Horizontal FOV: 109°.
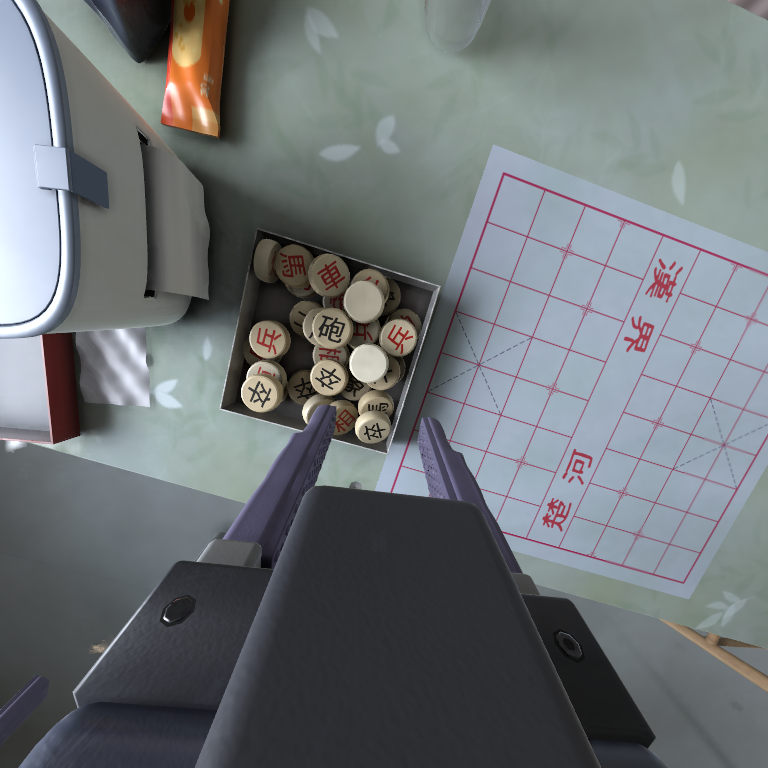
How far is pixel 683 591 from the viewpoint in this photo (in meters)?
0.386

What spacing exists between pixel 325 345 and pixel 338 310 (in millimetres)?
36

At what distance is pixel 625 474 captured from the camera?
35.4 centimetres

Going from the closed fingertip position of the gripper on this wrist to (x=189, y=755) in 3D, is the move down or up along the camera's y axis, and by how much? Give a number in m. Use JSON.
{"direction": "down", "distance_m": 0.019}

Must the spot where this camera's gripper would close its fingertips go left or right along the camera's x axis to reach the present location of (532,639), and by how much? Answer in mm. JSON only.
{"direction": "right", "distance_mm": 19}

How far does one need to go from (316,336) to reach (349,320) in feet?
0.118

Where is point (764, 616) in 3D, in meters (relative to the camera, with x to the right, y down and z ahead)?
(0.548, 0.335, 0.397)

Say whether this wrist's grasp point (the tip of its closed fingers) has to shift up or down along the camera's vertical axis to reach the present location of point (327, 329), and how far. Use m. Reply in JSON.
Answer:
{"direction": "up", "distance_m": 0.078}

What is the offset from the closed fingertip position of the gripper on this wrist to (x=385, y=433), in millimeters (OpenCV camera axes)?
(5, 31, 142)

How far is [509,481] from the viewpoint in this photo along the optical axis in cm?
35.1

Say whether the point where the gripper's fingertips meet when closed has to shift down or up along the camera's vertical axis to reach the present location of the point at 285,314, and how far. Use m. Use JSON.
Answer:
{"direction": "up", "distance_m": 0.102}

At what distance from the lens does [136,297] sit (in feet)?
0.728

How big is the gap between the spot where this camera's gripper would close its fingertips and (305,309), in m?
0.183

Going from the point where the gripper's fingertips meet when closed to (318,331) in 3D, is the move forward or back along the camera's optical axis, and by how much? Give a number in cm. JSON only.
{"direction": "forward", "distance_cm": 10.3}

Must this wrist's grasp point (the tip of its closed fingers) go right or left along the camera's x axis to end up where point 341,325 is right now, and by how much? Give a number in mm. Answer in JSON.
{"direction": "left", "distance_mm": 38}

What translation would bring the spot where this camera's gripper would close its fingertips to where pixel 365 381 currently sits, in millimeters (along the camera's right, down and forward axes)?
(-15, -27, 113)

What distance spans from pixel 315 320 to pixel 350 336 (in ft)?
0.121

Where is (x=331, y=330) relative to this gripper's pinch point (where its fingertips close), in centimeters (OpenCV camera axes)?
(-4.8, -7.7, 10.3)

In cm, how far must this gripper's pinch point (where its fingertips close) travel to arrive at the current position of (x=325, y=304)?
17.7

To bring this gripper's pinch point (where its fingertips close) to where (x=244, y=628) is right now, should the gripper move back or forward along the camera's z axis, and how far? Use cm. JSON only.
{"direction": "back", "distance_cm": 12.2}
